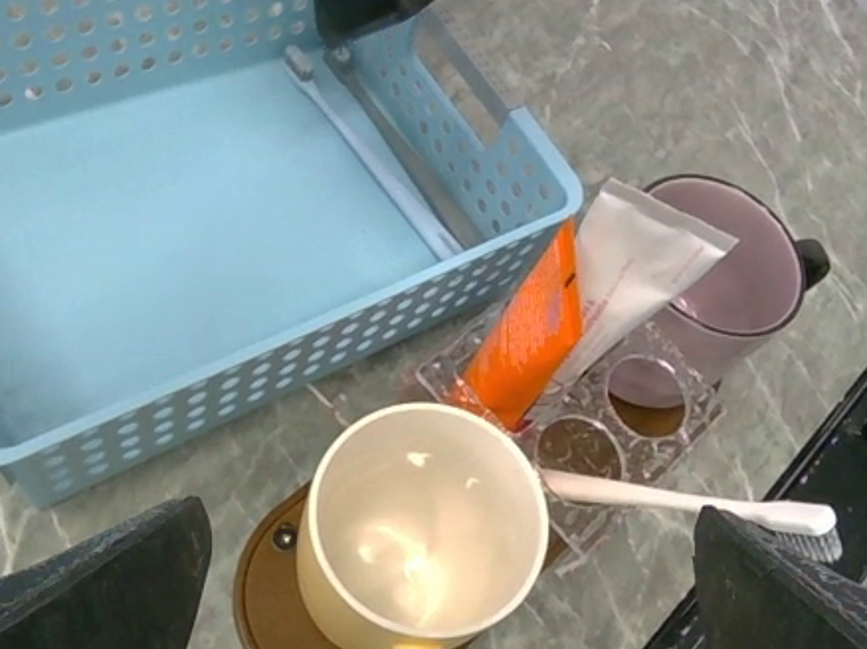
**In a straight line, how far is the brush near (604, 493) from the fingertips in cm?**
I estimate 17.7 cm.

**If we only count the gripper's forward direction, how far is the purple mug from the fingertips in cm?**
23.3 cm forward.

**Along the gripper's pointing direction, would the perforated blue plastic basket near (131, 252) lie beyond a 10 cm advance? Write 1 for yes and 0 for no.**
1

